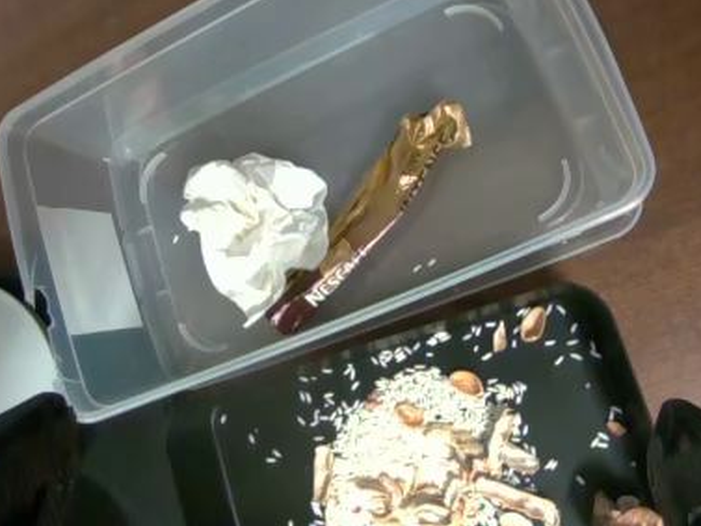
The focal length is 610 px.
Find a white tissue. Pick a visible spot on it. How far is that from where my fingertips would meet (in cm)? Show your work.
Where the fingertips would meet: at (357, 428), depth ≈ 9.5 cm
White tissue: at (255, 214), depth ≈ 35.5 cm
Forward = object depth - fingertip depth = 35.5 - 9.5 = 26.0 cm
Right of the fingertips ≈ -6.0 cm
Down from the fingertips ≈ -3.0 cm
Straight-line distance = √(forward² + right² + down²) = √(26.0² + (-6.0)² + (-3.0)²) = 26.9 cm
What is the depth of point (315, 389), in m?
0.382
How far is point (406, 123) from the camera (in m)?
0.364
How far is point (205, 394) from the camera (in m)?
0.397
